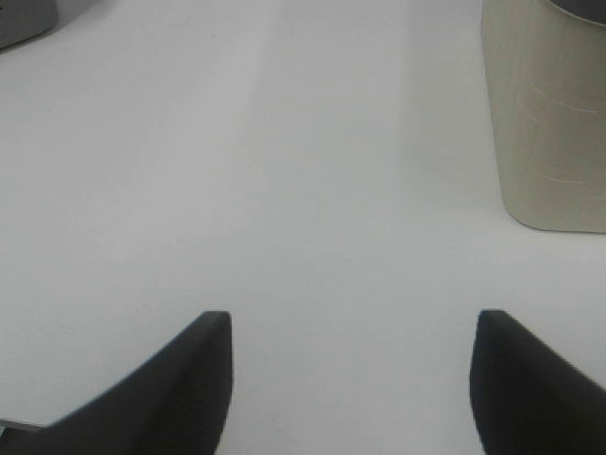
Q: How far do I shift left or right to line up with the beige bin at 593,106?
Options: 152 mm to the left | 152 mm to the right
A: 152 mm to the right
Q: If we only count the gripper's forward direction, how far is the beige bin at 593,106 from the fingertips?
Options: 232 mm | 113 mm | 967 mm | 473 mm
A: 232 mm
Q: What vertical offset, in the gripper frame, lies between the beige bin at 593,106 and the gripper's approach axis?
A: 10 mm up.
